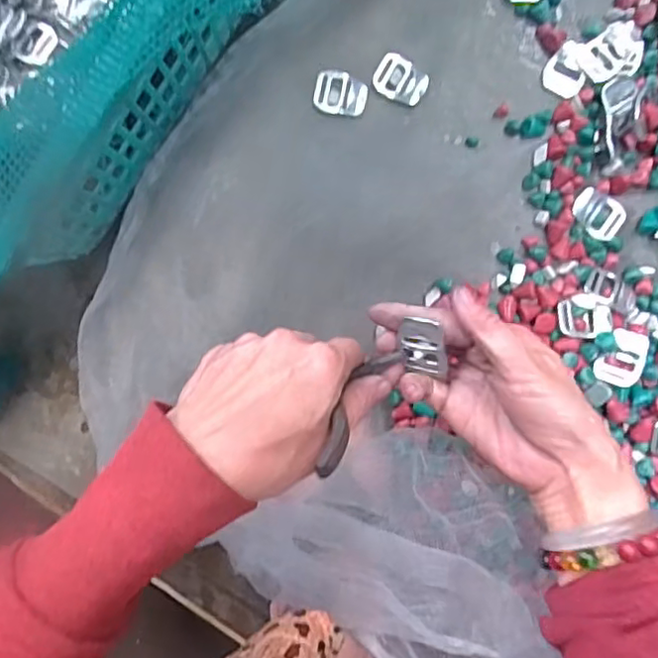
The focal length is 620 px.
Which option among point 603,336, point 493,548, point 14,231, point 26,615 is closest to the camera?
point 26,615

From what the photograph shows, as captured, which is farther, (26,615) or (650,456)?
(650,456)

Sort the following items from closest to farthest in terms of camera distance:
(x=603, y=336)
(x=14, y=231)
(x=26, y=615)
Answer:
(x=26, y=615) < (x=14, y=231) < (x=603, y=336)

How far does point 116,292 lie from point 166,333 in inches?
1.84

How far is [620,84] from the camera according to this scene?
0.441 m

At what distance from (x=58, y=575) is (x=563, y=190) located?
404 mm

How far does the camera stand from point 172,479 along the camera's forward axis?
0.827 ft

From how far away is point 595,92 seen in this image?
454 mm

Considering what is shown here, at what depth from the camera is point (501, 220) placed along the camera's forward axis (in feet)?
1.519

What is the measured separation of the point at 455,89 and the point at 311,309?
197 mm

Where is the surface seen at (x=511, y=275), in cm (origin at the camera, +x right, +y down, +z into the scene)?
(13.4, -3.9, 45.8)

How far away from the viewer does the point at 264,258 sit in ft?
1.550

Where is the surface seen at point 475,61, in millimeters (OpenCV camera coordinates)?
(110, -200, 467)

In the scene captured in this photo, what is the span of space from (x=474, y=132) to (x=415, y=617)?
337 millimetres

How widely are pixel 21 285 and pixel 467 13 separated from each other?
0.392 m

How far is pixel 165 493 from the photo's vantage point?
0.250m

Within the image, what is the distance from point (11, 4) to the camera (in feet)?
1.405

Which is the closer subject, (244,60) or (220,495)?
(220,495)

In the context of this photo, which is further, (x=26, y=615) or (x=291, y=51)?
(x=291, y=51)

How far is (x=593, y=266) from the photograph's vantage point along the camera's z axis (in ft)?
1.501

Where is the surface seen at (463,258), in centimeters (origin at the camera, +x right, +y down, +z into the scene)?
(9.9, -5.2, 46.1)

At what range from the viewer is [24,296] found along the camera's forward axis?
47.4cm

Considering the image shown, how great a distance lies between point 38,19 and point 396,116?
0.852 ft
